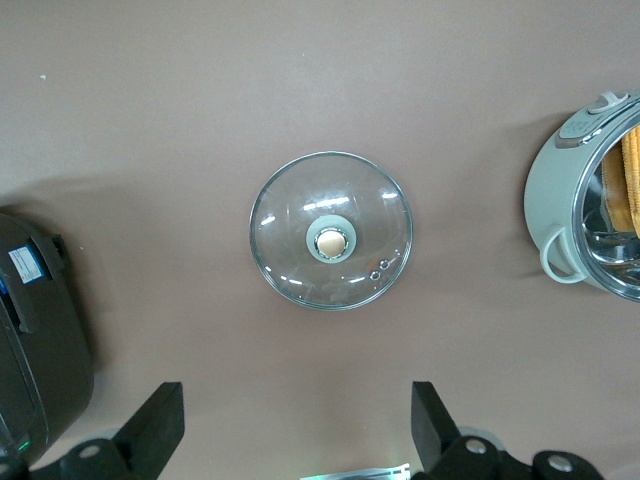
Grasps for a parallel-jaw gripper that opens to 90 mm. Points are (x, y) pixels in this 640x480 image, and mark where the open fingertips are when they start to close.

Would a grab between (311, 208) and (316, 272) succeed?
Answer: No

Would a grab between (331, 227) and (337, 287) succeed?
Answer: No

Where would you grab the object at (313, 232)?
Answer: [[300, 238], [362, 239]]

